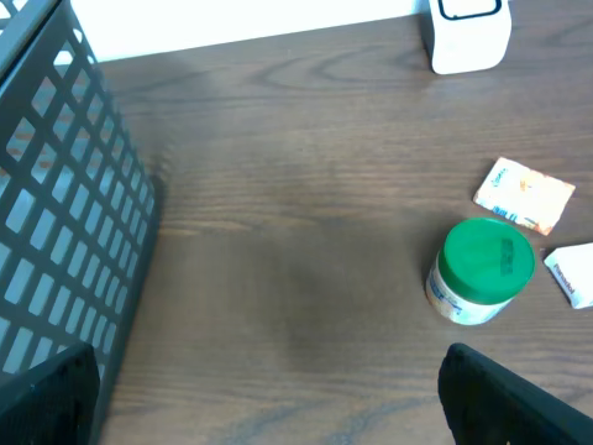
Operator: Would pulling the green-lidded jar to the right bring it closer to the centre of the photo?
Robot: No.
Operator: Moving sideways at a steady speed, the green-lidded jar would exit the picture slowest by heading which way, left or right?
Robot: Left.
